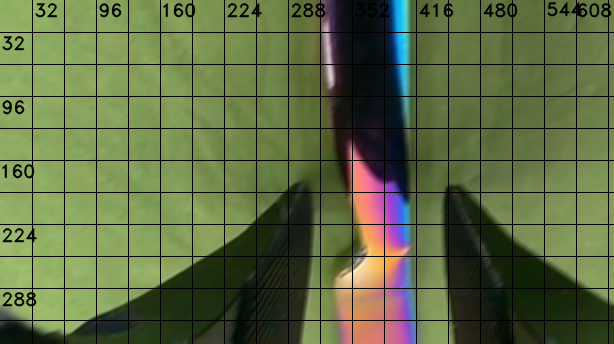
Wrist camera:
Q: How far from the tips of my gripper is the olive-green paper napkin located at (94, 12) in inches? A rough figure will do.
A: approximately 3 in
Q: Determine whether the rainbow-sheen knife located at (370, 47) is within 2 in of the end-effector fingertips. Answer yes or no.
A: yes
